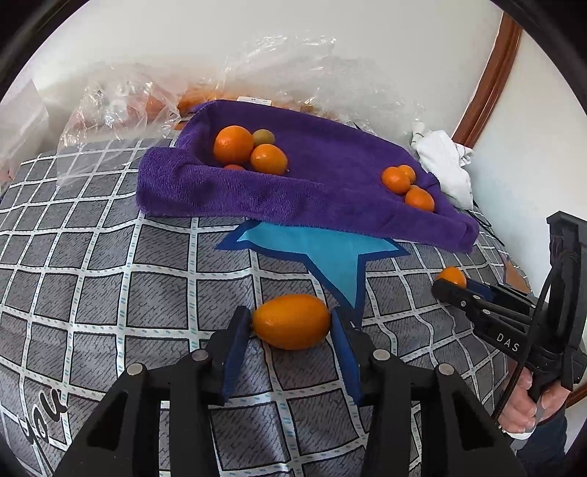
Estimate how far from the lens the bed @ (110,264) is. (in cm) Tell me briefly. Close to 11.4 centimetres.
Identify the one closer to the camera: the oval orange @ (292,322) or the point at (441,367). Answer in a sentence. Pretty sure it's the point at (441,367).
Say the depth of the point at (356,354). (in cm) Tell me briefly. Roughly 7.8 centimetres from the viewpoint.
Tell me how far it is between the bed @ (110,264) and the point at (214,259). (in cm) Tell me briefly. Close to 7.4 centimetres.
